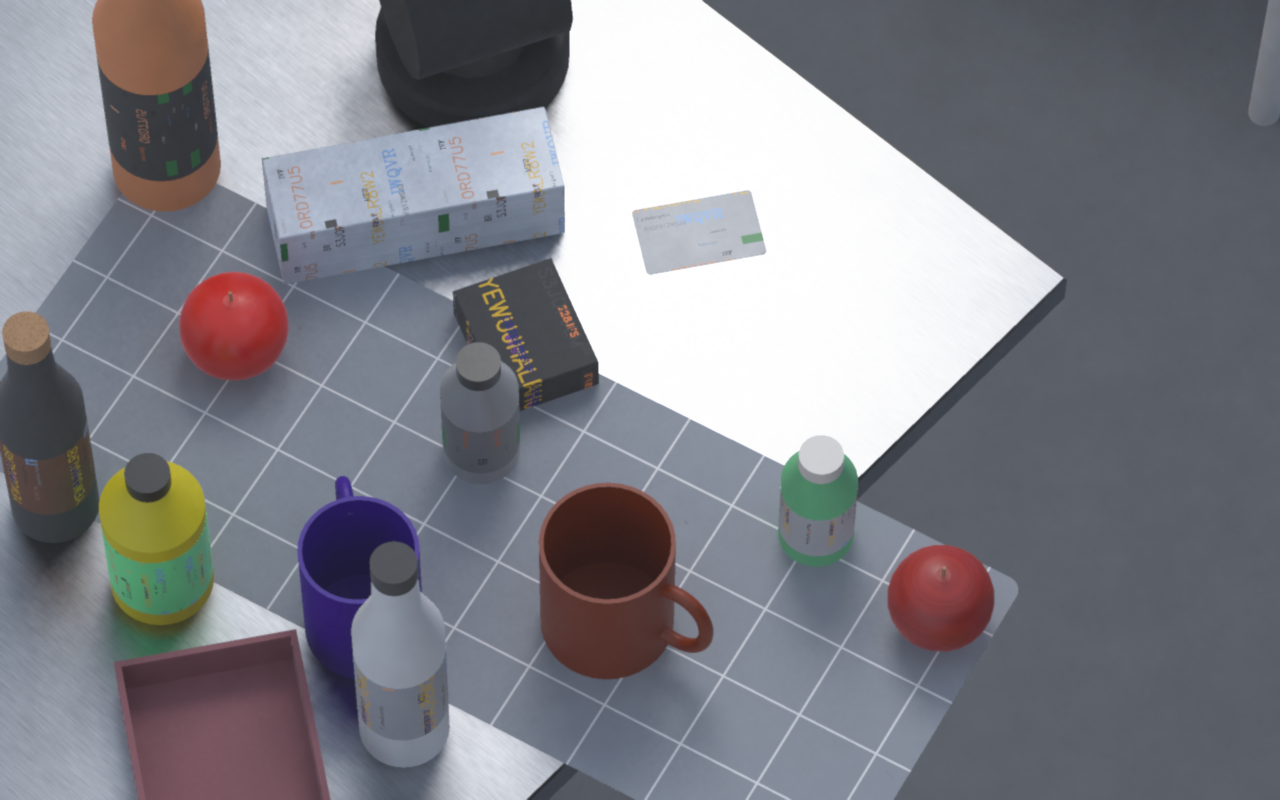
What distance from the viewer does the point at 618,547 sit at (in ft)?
12.50

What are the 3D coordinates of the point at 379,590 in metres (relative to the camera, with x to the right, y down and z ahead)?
(-0.164, 0.120, 3.577)

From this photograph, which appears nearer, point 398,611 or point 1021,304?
point 398,611

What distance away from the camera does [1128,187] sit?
5085 mm

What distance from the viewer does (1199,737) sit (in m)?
4.82

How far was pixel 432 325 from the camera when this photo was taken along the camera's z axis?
3924 mm

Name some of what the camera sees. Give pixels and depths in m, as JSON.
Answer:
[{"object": "box", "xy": [530, 331], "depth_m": 3.885}, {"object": "bottle", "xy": [480, 415], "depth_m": 3.787}]

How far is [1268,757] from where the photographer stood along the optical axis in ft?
15.77

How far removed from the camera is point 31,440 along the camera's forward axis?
3717mm

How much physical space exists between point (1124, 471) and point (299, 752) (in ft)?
4.46

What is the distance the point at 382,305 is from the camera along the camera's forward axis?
3.93m

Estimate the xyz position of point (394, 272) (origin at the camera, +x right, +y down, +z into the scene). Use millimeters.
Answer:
(-170, -88, 3945)

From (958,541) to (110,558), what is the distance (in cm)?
130.7

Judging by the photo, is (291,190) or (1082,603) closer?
(291,190)

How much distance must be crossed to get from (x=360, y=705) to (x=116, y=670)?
0.552 feet

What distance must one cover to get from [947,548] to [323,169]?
0.51 m

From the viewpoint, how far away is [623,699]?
3782 millimetres
